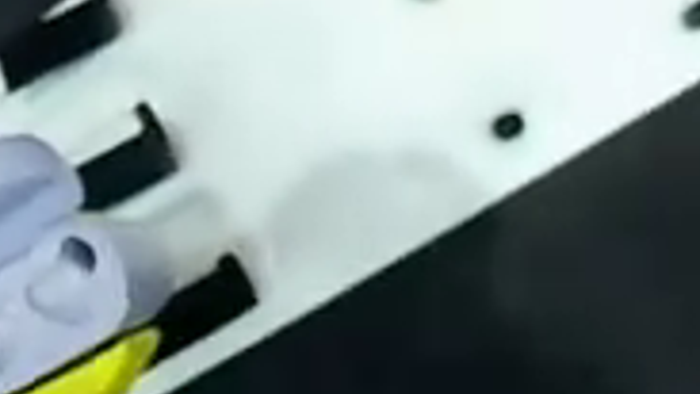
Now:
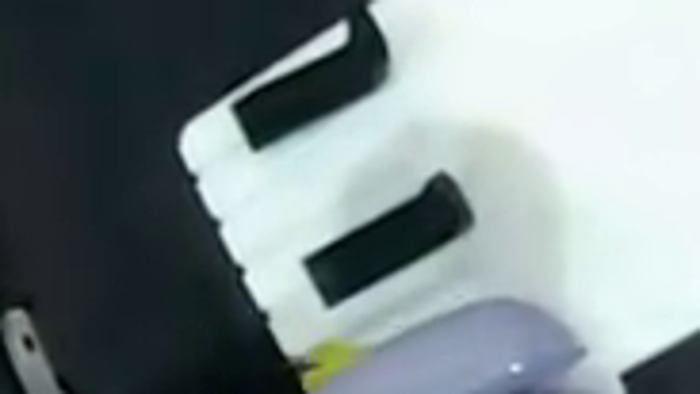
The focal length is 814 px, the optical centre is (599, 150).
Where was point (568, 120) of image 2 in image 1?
[272, 58]
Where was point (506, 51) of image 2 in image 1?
out of view
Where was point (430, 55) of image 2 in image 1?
[162, 6]
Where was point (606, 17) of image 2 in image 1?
out of view
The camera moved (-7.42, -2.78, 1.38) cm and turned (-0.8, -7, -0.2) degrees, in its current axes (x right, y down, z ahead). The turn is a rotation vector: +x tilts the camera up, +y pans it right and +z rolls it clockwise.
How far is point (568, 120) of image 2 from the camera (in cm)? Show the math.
Same point in image 1: (272, 58)
Lens distortion: too large to triangulate
Depth ≈ 27.9 cm
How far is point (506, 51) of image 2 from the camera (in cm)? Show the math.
Same point in image 1: out of view, so can't triangulate
Depth ≈ 28.0 cm
